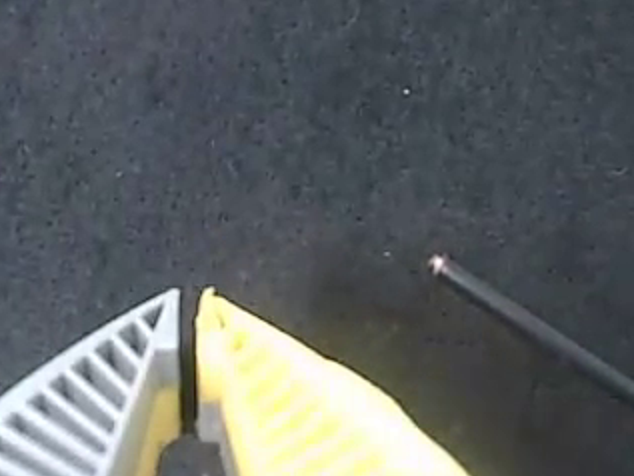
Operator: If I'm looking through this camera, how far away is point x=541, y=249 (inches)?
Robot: 5.8in
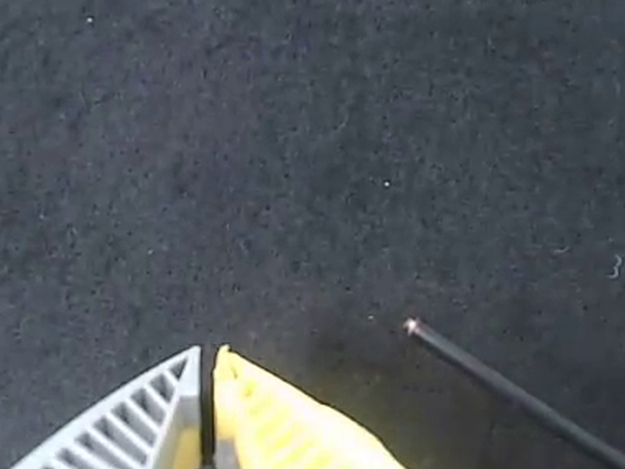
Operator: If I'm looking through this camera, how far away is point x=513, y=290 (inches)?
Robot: 5.8in
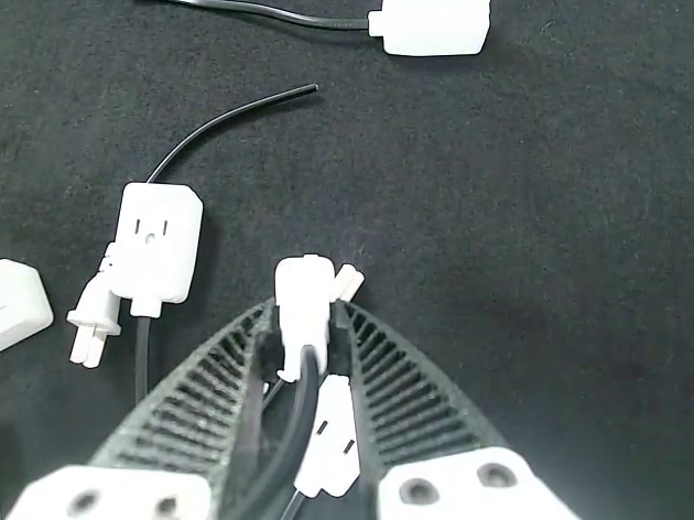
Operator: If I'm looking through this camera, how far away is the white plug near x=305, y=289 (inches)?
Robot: 5.1in
